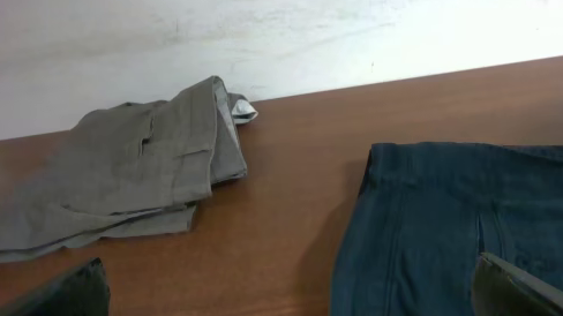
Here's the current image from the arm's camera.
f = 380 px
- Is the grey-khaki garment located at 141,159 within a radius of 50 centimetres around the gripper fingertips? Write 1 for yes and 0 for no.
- 1
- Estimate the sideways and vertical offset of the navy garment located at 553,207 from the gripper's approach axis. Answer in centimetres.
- Right: 21.6 centimetres, down: 11.1 centimetres.
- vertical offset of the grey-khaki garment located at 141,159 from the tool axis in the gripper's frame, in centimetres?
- Down: 13.5 centimetres.
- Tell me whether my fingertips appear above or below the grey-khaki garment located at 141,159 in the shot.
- Below.
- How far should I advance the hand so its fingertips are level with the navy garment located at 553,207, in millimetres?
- ~182 millimetres.
